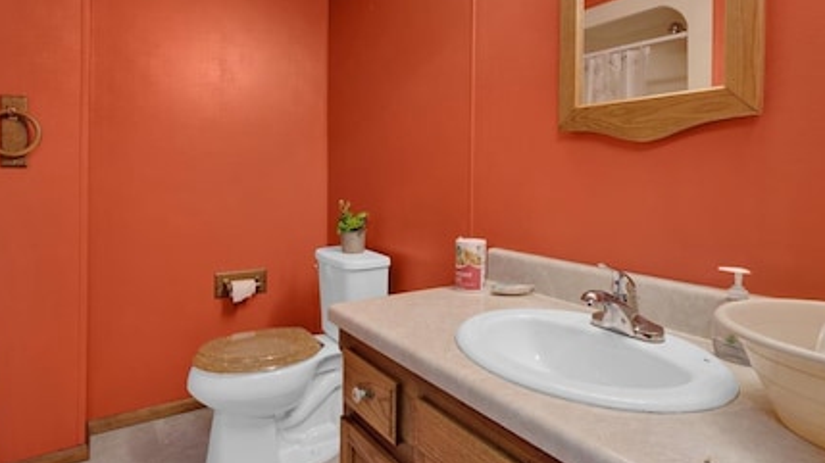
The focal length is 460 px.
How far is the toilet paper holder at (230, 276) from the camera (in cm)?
221.1
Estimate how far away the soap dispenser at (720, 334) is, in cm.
82.9
